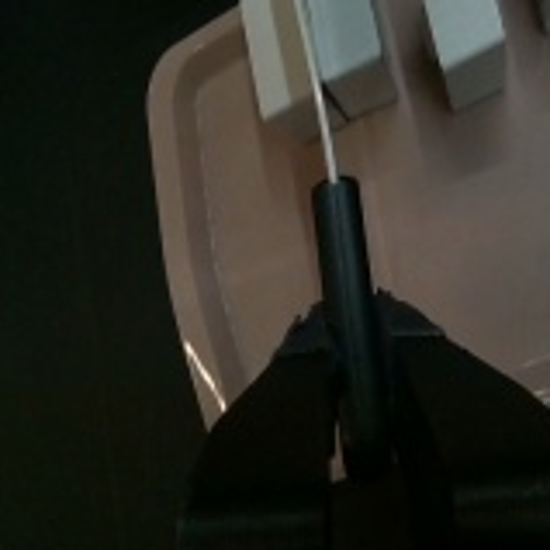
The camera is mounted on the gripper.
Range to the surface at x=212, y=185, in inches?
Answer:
8.5 inches
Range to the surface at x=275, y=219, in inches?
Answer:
8.1 inches
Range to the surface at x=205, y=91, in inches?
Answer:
8.6 inches
